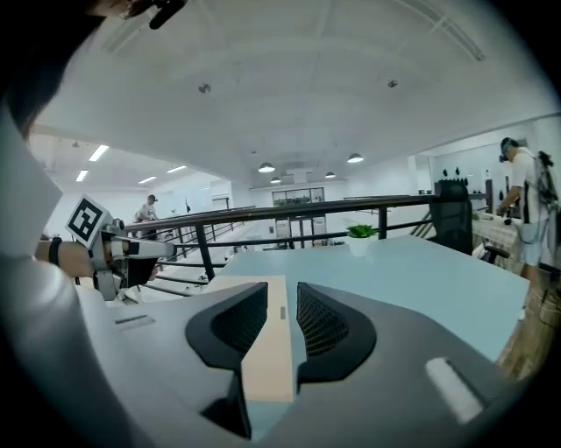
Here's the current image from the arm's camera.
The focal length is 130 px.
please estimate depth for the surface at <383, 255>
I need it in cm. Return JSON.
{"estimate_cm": 53.8}
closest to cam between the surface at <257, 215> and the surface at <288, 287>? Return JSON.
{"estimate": "surface at <288, 287>"}
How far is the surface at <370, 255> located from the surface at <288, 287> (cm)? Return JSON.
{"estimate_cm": 43.2}
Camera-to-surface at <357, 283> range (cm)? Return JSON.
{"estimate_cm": 38.4}
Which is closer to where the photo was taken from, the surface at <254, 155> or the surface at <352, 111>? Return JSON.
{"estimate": "surface at <352, 111>"}
